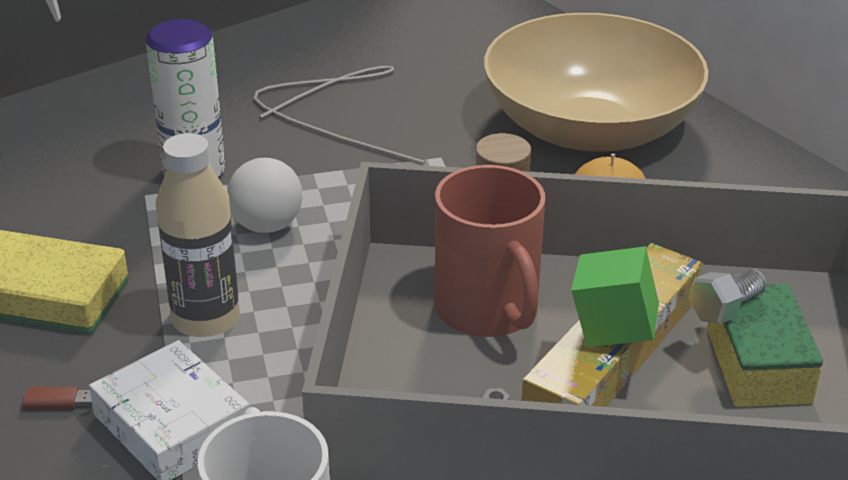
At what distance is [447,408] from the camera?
2.778ft

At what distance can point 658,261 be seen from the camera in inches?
40.11

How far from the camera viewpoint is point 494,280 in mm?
974

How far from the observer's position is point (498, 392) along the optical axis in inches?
37.24

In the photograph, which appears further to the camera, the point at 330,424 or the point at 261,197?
the point at 261,197

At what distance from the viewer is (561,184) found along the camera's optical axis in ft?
3.428

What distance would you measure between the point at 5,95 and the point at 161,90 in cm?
29.4

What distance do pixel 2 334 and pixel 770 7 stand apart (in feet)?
2.586

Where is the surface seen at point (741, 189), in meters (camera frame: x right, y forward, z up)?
(0.237, 1.031, 0.038)

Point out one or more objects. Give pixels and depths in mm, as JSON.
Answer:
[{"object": "sponge", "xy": [768, 351], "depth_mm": 932}]

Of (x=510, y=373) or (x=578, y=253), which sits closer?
(x=510, y=373)

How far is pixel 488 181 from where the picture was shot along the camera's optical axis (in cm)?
101.3

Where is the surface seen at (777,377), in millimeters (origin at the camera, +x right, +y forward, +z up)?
(237, 929, -92)

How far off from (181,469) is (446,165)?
0.407m

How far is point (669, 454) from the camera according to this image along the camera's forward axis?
0.850 meters

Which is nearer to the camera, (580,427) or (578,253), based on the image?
(580,427)

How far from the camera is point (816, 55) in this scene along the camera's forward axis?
1325 mm

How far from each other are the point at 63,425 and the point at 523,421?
1.043ft
